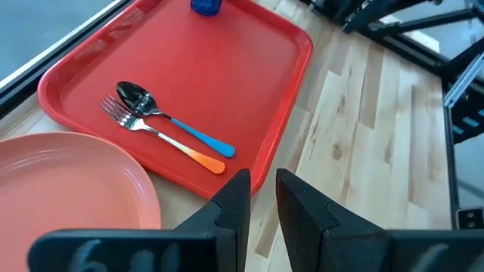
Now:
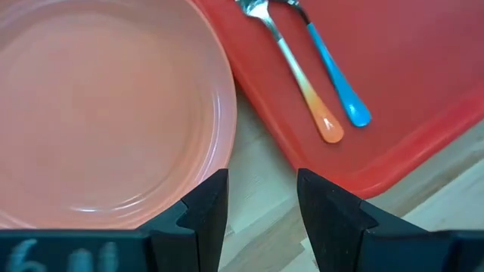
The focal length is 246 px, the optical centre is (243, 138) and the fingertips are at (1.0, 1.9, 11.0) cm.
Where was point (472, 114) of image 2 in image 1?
[281, 121]
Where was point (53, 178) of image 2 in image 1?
out of view
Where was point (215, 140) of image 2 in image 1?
[146, 206]
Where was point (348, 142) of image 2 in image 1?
[229, 168]
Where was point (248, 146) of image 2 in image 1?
[171, 202]
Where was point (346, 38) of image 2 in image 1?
[197, 117]
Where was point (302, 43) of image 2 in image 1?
[174, 130]
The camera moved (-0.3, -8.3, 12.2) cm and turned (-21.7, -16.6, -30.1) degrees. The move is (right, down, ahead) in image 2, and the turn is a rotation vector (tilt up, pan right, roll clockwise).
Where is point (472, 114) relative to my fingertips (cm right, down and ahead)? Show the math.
Same point in image 1: (281, 121)
Lens distortion: small
Without the rotation = (281, 121) rotated by (21.7, 16.6, 30.1) degrees = (396, 65)
Disparity in x = 396 - 472 = -76 px
Pixels from centre = 396 - 243 = 153 px
Depth = (focal length * move right - pixels from centre * move ahead) / disparity = (246 * (-0.3) - 153 * 12.2) / (-76) = (-73.8 - 1866.6) / (-76) = -1940.4 / (-76) = 25.5 cm
Right of the camera ~ 24.1 cm
Down from the camera ~ -2.5 cm
From the fingertips = (right, down, depth) - fingertips = (24.1, -2.5, 25.5) - (1.0, 1.9, 11.0) = (23.1, -4.4, 14.5) cm
Would the fingertips close on that exact spot? no
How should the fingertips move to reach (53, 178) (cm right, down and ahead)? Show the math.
Same point in image 1: out of view, so can't triangulate
Depth ~ 21.4 cm
Right of the camera ~ -16.8 cm
Down from the camera ~ 3.6 cm
From the fingertips = (right, down, depth) - fingertips = (-16.8, 3.6, 21.4) - (1.0, 1.9, 11.0) = (-17.8, 1.7, 10.4) cm
Would the fingertips close on that exact spot? no
